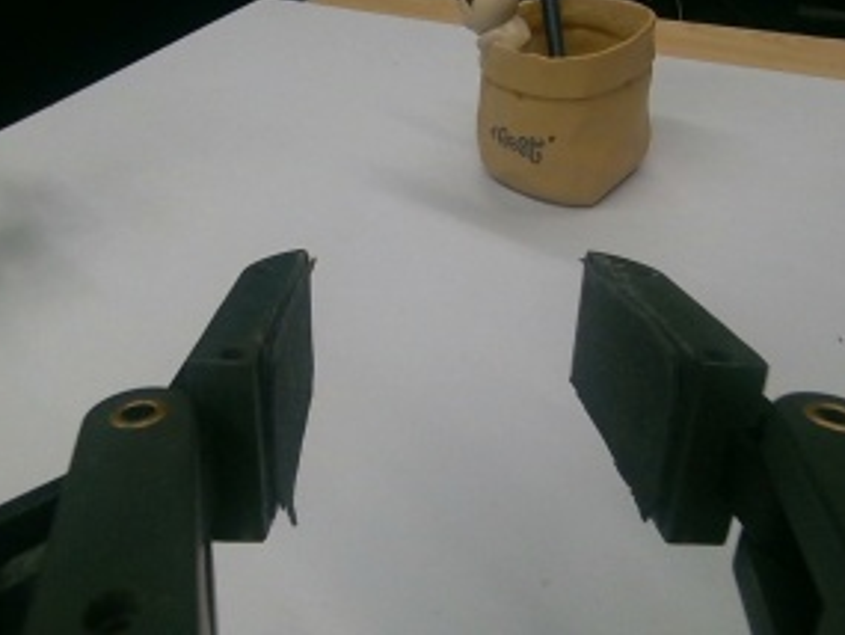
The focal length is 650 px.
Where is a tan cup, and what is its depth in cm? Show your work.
Pixel: (564, 108)
Edge pixels: (482, 95), (648, 102)
Span in the image = sqrt((648 - 482)^2 + (102 - 95)^2) = 166 px
Real span: about 7.5 cm
Distance from the camera = focal length * real span / span in the image = 650 * 7.5 / 166 = 29.4 cm
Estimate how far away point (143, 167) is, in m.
0.439
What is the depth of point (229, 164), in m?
0.419
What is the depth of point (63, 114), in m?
0.537
